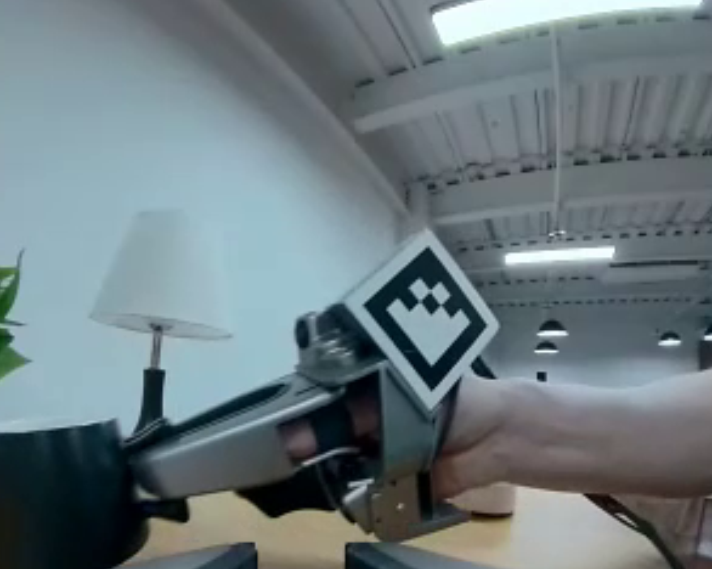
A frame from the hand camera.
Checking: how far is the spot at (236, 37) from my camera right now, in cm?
Estimated at 148.9cm.

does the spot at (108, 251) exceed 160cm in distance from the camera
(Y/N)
N

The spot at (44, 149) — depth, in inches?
Approximately 28.3in.

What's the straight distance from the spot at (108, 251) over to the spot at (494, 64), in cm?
Roughly 187.4cm in a straight line.

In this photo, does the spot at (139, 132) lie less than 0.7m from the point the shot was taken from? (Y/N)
N

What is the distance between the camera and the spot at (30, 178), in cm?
I'd estimate 67.7cm.

